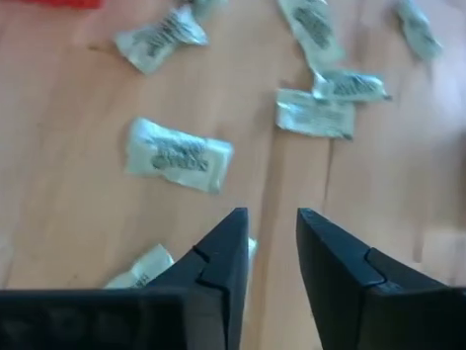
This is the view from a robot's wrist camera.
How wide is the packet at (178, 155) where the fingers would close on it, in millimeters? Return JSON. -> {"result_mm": 30}
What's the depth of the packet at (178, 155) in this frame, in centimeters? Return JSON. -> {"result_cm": 19.3}
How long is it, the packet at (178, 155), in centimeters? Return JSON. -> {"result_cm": 6.1}
